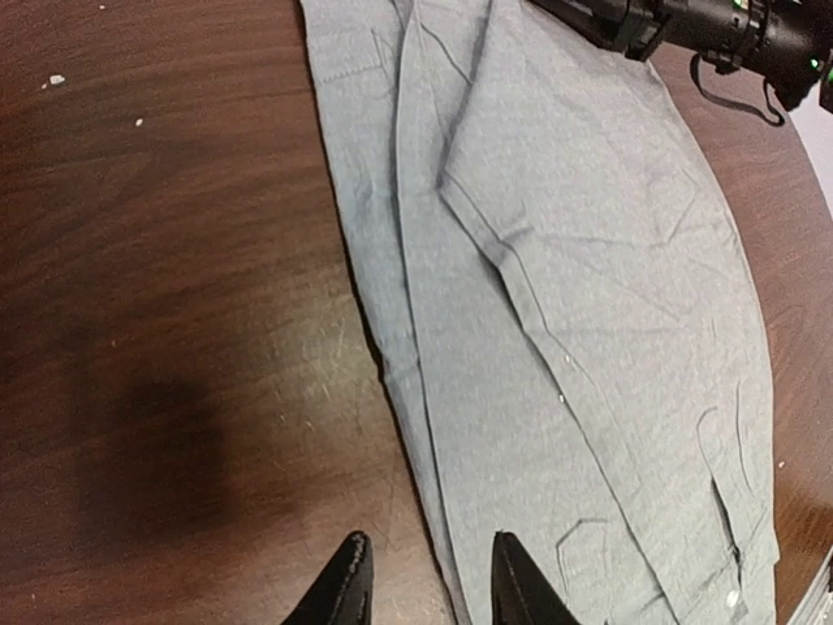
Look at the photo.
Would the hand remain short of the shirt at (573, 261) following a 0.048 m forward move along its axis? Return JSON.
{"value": true}
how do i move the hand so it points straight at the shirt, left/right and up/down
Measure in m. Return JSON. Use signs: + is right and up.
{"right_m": 0.060, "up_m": 0.038}
